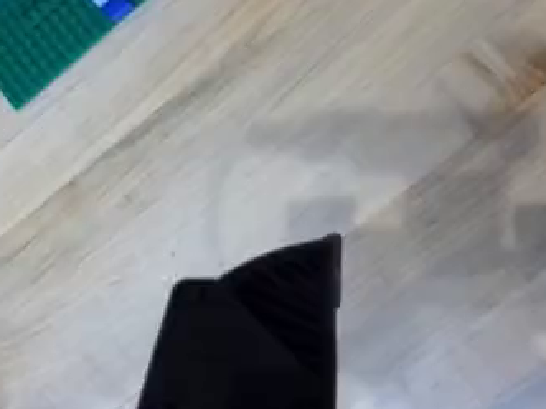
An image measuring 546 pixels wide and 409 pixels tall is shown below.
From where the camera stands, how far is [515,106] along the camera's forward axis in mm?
352

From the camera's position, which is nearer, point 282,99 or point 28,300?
point 282,99

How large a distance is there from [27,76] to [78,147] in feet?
0.184

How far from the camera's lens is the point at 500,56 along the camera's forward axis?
1.159 ft

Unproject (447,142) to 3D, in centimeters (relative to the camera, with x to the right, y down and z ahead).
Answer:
(10.7, -3.8, 36.1)

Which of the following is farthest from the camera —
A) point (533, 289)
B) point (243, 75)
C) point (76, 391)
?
point (76, 391)

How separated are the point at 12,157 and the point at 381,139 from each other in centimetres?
24.3

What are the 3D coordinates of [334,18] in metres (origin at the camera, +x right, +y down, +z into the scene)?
(0.038, -0.115, 0.374)

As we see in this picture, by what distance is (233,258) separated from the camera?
0.390m

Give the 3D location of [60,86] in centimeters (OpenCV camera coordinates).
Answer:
(-13.6, -7.6, 41.1)

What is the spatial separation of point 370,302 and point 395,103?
0.411 ft

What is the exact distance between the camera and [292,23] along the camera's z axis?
0.379 meters

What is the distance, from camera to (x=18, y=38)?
41.2 centimetres

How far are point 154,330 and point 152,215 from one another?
7.6 cm

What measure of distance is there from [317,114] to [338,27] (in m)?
0.055

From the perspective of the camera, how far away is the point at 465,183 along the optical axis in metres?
0.359

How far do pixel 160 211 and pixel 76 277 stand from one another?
2.85 inches

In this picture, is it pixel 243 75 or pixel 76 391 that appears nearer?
pixel 243 75

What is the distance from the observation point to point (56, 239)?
41.4 cm

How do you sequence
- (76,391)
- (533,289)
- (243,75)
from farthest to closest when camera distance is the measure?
(76,391)
(243,75)
(533,289)

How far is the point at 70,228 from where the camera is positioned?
1.351 ft

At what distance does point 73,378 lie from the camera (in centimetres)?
41.4

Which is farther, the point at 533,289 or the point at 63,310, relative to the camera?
the point at 63,310
